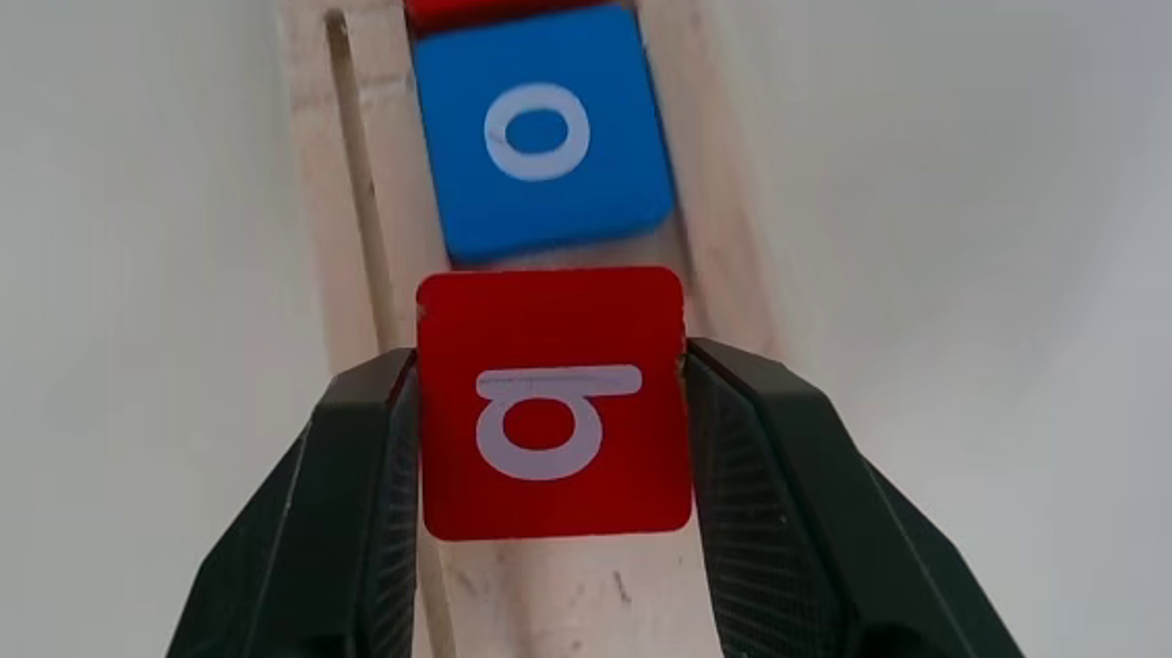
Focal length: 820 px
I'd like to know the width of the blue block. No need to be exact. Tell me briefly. Side to side, the width of the blue block is about 3 cm.
